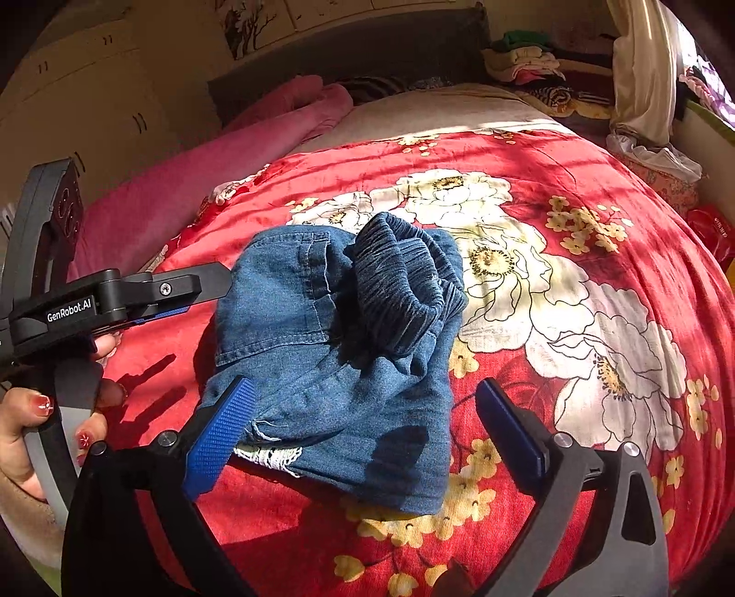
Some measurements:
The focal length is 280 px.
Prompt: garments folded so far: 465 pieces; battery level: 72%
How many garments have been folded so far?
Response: So far, 465 pieces have been folded.

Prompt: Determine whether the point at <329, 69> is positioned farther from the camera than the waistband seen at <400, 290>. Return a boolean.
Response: True

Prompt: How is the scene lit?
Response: Bright sunlight with strong shadows

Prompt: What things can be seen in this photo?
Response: There is a folded blue denim garment on a bed, a patterned red cover, gripper devices, a hand, a pink bolster or blanket, stacked fabrics, a curtain and pale cupboards.

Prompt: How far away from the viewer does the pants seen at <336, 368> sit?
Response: 14.6 cm

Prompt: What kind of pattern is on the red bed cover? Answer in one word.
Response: Floral

